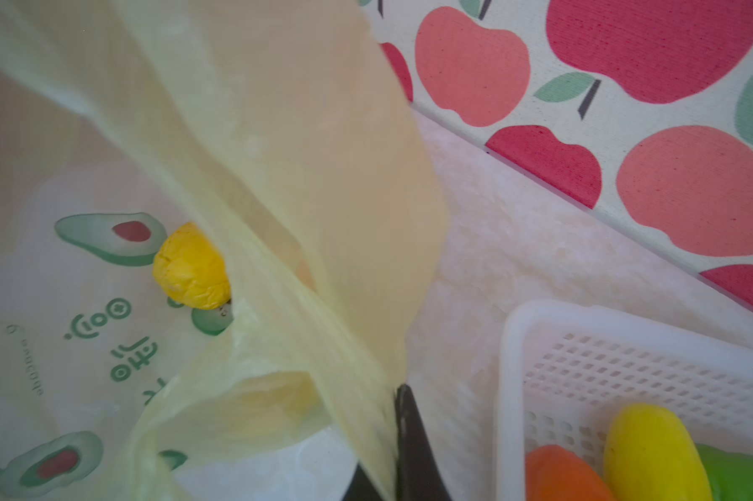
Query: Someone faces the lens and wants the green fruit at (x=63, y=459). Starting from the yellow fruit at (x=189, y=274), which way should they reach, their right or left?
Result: right
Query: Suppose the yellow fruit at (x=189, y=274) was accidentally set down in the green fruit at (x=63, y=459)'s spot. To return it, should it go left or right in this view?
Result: right
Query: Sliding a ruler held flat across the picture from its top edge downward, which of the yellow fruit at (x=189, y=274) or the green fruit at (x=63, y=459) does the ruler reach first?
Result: the yellow fruit
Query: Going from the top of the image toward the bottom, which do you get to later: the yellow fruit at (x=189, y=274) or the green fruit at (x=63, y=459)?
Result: the green fruit
